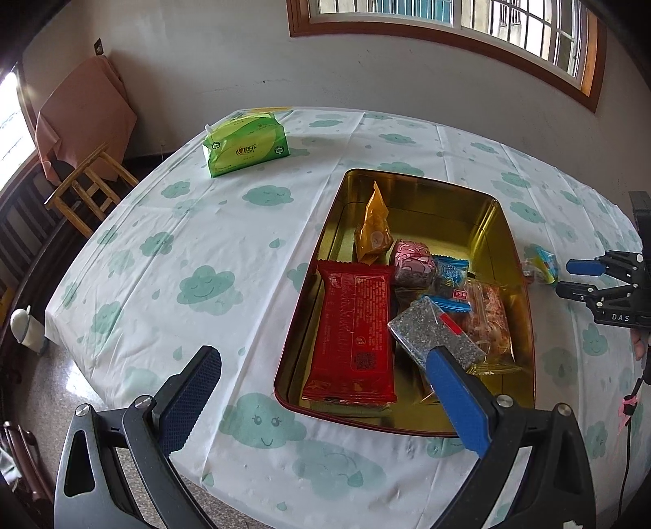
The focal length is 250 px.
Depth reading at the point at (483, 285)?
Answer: 192 mm.
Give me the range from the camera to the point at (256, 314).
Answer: 218 mm.
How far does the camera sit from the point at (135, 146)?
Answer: 1610 mm.
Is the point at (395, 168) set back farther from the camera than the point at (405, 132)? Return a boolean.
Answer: False
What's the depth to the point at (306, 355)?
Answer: 165 mm.
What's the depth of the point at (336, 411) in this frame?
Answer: 150 mm.
